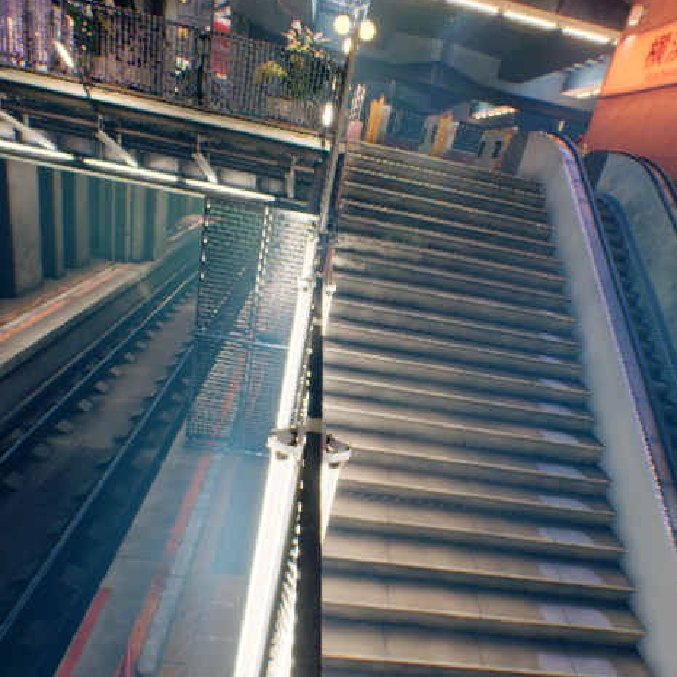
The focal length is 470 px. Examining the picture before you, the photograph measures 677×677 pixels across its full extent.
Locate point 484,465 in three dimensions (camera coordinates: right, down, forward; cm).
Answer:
(185, 162, 581)

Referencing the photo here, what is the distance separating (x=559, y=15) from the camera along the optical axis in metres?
18.1

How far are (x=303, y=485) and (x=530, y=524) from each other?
5.09m

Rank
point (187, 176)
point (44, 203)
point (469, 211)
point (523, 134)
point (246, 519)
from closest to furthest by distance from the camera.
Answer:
point (246, 519), point (469, 211), point (523, 134), point (187, 176), point (44, 203)

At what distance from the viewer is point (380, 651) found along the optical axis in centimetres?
456

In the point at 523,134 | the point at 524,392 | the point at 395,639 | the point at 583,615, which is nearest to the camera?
the point at 395,639

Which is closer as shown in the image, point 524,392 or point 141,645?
point 141,645

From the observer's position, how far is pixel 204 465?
9.01 m

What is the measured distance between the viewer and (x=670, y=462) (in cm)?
549

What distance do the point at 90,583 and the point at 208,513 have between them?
229cm

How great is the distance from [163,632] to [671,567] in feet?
19.8

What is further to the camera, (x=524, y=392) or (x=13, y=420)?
(x=13, y=420)

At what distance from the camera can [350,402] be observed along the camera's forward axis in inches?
237

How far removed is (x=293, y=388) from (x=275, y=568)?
2605mm

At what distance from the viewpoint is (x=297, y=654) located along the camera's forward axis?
1.03m

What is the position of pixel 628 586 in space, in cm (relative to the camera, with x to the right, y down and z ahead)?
(340, 291, 529)

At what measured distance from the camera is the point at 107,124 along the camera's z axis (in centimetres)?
1029

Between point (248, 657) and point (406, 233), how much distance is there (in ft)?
22.0

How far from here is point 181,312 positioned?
63.8 ft

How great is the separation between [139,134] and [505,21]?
29.3 meters

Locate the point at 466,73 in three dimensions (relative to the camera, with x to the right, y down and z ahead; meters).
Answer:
(10.08, -20.67, 36.99)

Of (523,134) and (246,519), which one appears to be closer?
(246,519)

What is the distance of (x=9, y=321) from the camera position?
13.0 m
